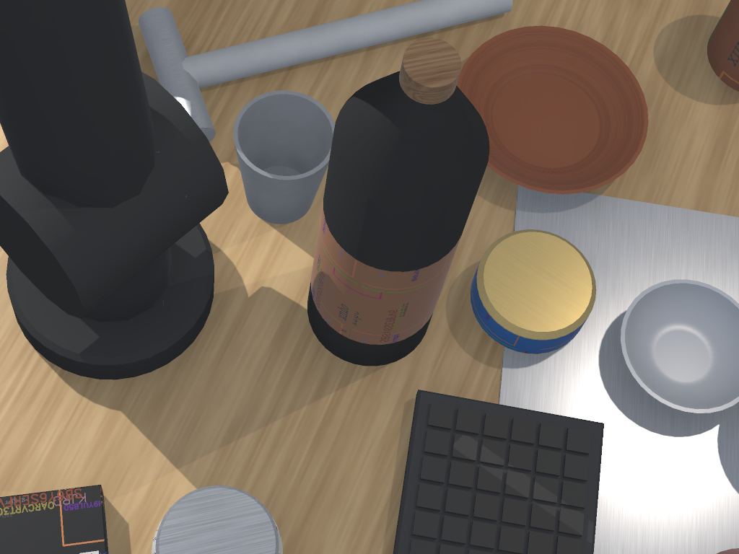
Please report the distance between the lens and the can seen at column 532, row 291.
A: 48.5 centimeters
B: 67.9 centimeters
C: 34.6 centimeters
D: 95.1 centimeters
Answer: D
The hammer seen at column 291, row 45 vs the bottle seen at column 395, row 206: is the first one farther from the camera?
A: Yes
B: No
Answer: A
Range to the cup seen at column 283, row 149?
A: 99.4 centimeters
B: 198.9 centimeters
C: 49.6 centimeters
Answer: A
From the can seen at column 532, row 291, how far is the bottle seen at column 395, row 206?
A: 45.7 centimeters
B: 23.5 centimeters
Answer: B
